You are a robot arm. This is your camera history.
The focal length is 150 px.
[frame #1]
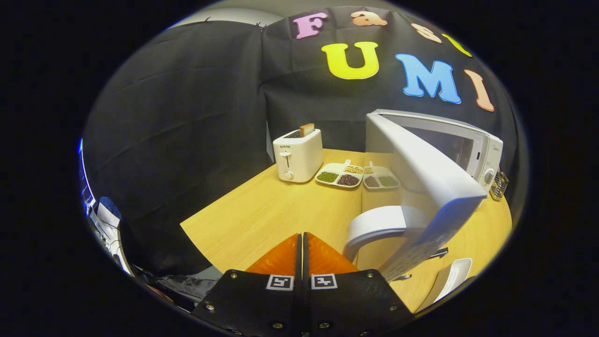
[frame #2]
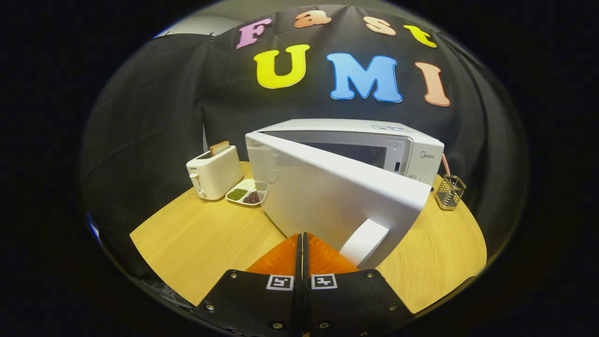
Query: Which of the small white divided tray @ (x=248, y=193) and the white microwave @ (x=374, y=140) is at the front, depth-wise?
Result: the white microwave
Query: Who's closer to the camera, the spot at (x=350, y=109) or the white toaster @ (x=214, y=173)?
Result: the white toaster @ (x=214, y=173)
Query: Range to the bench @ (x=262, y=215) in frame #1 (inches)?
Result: 15 inches
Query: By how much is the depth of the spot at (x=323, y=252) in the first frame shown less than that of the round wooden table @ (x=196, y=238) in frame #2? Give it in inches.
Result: 8 inches
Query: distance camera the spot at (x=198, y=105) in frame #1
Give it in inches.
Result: 22 inches
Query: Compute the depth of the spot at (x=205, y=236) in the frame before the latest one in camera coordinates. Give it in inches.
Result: 12 inches
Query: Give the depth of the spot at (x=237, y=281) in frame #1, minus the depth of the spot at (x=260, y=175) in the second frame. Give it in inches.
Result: -10 inches
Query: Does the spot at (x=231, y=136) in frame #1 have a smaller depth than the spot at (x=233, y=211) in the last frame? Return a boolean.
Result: false
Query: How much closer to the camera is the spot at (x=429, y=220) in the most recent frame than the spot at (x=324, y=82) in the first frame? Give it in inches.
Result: 15 inches
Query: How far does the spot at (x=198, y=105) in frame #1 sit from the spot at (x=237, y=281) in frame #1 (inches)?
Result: 33 inches
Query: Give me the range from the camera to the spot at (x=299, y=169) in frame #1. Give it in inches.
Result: 19 inches
